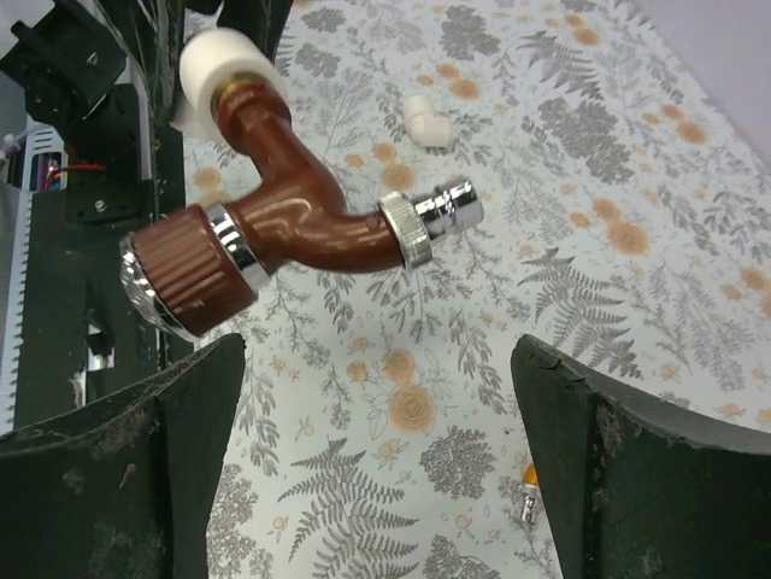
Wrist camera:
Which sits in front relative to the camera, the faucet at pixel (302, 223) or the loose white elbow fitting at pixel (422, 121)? faucet
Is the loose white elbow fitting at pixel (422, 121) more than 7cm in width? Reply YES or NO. NO
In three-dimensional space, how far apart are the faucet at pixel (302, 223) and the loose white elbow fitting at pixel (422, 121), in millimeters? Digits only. 436
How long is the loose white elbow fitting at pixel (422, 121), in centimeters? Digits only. 7.0
